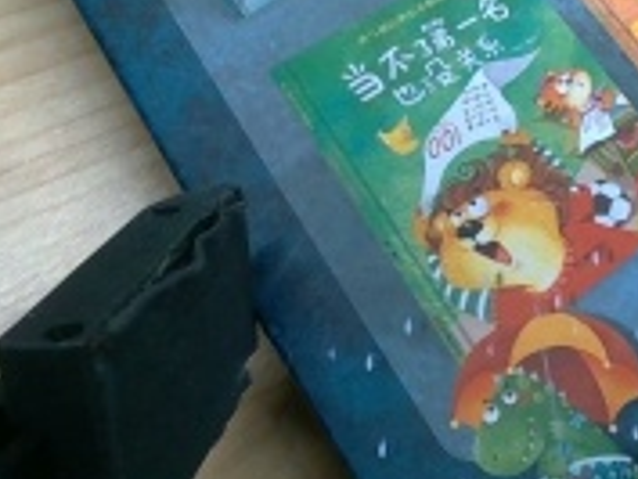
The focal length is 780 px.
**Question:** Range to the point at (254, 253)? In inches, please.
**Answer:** 3.8

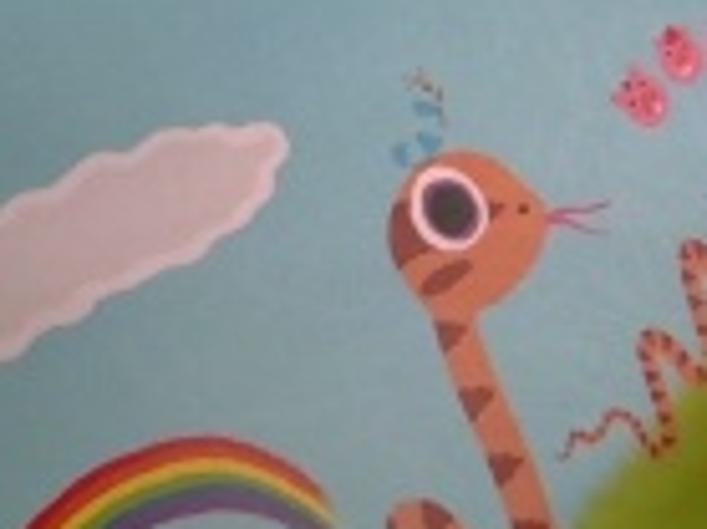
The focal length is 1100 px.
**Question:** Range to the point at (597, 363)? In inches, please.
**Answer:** 3.2

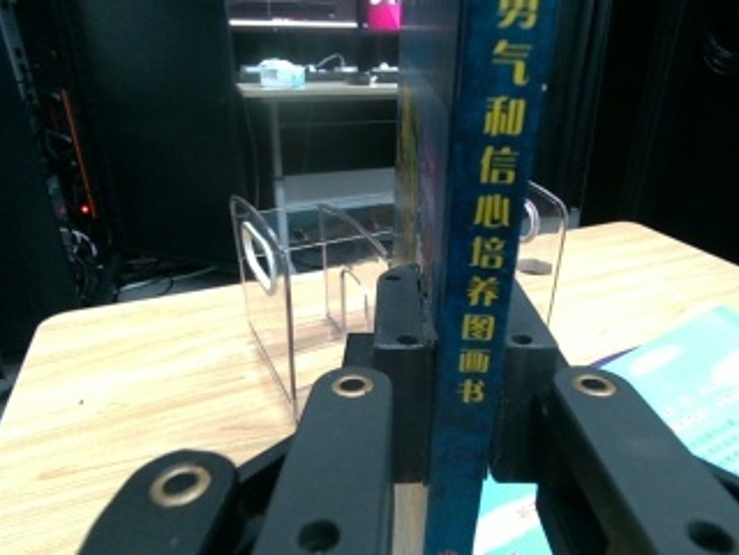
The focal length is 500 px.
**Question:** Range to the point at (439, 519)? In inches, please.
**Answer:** 3.2

